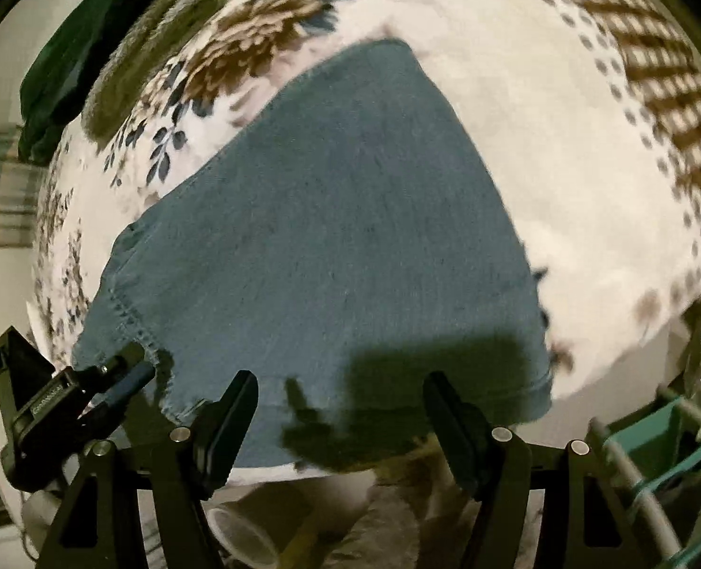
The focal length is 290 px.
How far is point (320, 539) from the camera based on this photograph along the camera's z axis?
694mm

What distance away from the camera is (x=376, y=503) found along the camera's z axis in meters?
0.570

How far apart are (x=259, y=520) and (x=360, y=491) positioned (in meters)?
0.324

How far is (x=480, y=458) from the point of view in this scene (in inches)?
2.49

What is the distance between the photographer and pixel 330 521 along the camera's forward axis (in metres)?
0.703

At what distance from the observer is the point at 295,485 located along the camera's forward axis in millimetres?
749

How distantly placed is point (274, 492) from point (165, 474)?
966mm

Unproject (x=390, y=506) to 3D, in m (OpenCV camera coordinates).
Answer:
(0.101, 0.521, 0.534)

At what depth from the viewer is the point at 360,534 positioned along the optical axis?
429 millimetres

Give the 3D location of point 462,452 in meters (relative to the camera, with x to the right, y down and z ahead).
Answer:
(0.033, 0.048, 0.070)

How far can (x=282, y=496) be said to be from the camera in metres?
0.740

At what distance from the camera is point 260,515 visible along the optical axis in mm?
632
